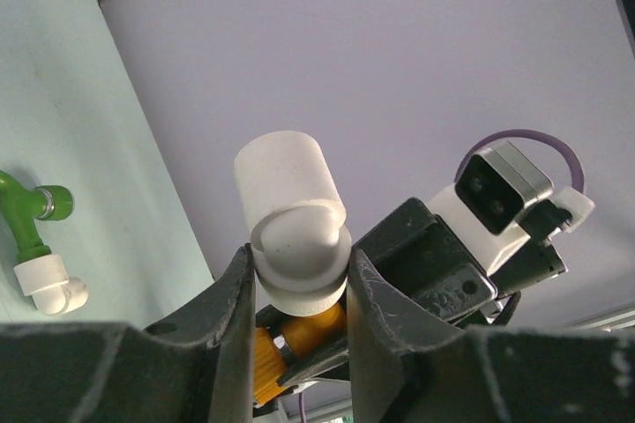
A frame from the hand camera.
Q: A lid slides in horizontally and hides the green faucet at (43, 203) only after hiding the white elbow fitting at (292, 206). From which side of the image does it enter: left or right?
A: Right
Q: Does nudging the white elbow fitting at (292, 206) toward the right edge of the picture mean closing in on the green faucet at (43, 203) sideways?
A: No
